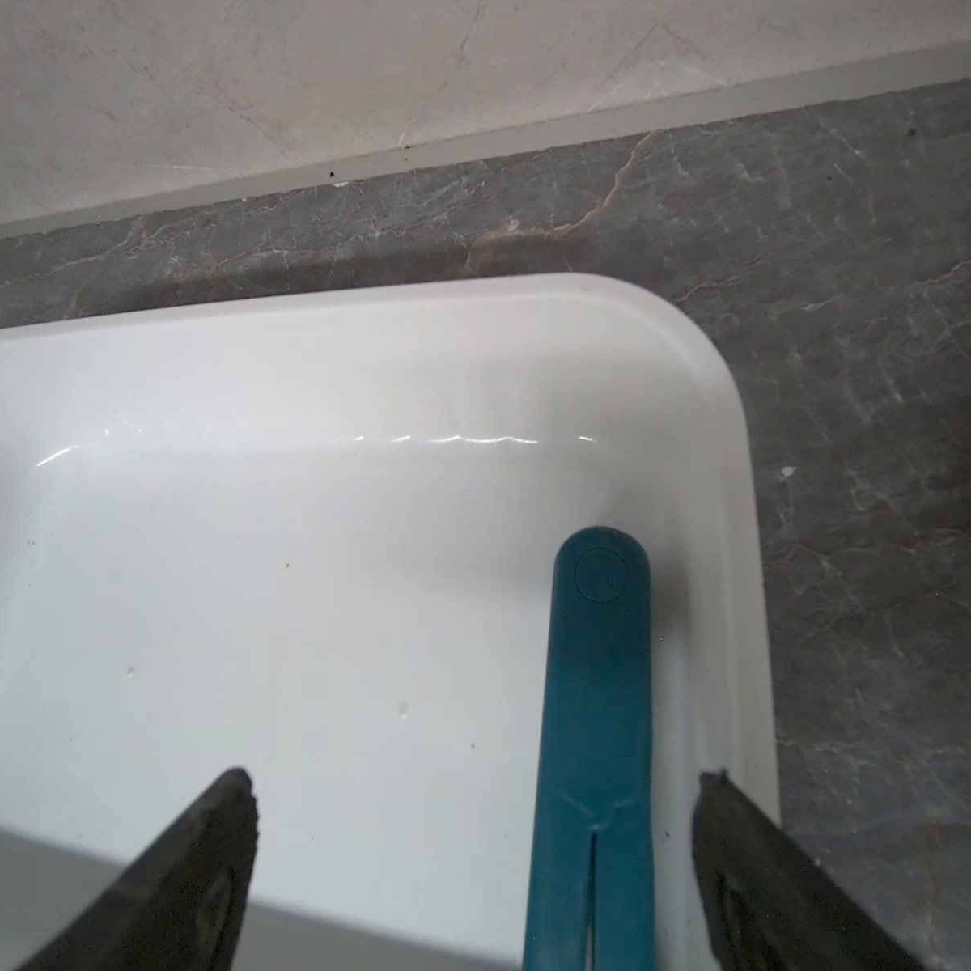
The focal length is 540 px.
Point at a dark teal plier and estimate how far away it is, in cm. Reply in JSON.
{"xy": [592, 851], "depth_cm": 15.3}
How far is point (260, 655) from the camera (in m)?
0.223
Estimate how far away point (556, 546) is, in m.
0.204
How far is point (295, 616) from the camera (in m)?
0.223
